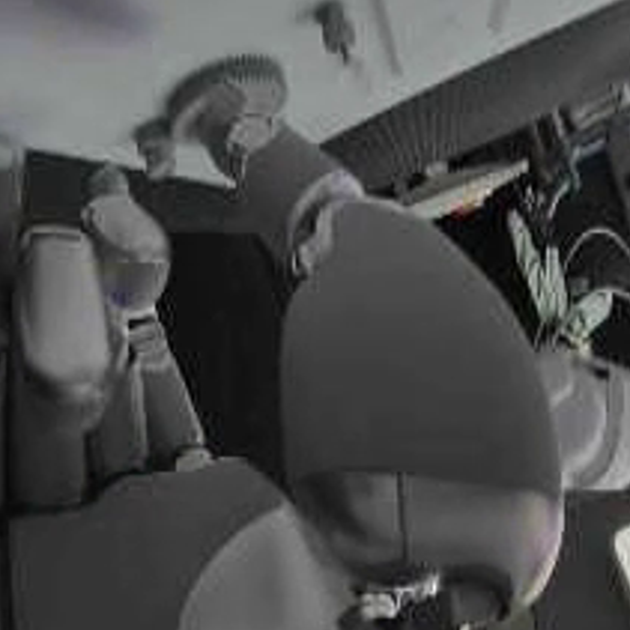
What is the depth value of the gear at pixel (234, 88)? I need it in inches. 6.2 inches
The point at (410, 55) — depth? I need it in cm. 20.4 centimeters
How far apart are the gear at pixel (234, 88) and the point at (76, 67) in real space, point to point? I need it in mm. 68 millimeters
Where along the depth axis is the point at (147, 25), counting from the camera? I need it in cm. 11.2 centimeters
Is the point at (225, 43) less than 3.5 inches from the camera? nope
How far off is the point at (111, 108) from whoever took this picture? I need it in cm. 15.1 centimeters
